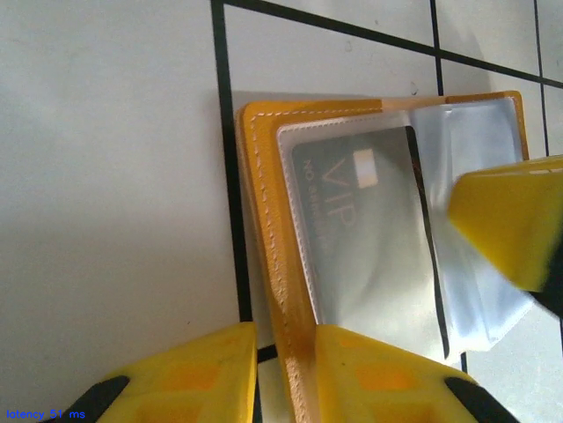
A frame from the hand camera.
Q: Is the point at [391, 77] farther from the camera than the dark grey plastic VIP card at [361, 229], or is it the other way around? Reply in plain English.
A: The farther one is the point at [391, 77].
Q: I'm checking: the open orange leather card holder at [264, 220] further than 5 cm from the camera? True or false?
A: True.
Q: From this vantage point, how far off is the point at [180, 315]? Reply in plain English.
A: Looks like 8.6 cm.
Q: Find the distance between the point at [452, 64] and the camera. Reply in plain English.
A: The depth is 15.2 cm.
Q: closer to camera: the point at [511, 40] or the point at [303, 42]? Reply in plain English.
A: Pretty sure it's the point at [303, 42].
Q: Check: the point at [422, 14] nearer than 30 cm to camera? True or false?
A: True.
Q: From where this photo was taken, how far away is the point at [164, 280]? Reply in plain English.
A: About 8.4 cm from the camera.
